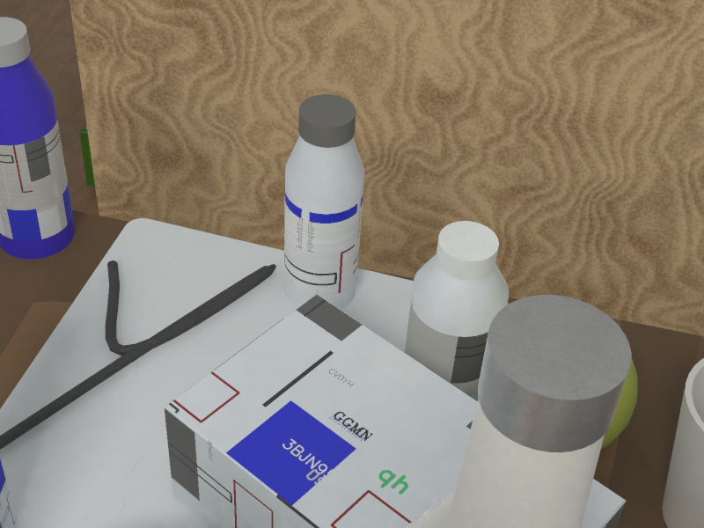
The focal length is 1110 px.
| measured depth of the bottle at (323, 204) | 0.600m |
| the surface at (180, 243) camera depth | 0.697m |
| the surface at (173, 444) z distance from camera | 0.525m |
